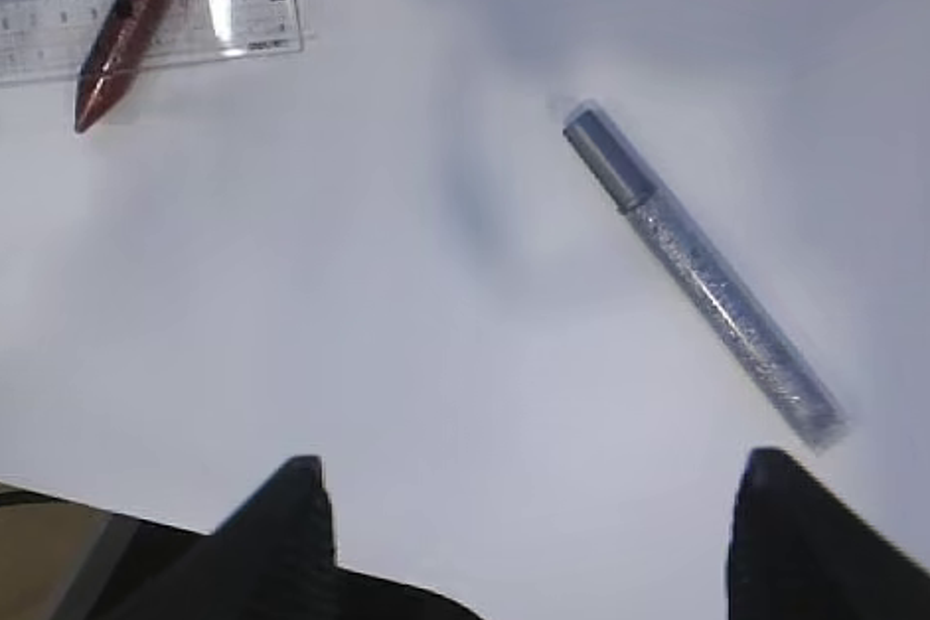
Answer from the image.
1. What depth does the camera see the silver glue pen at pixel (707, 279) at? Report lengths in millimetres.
About 298 mm
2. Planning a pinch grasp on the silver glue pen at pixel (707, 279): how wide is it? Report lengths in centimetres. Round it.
About 2 cm
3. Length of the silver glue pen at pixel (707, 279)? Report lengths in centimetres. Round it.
About 13 cm
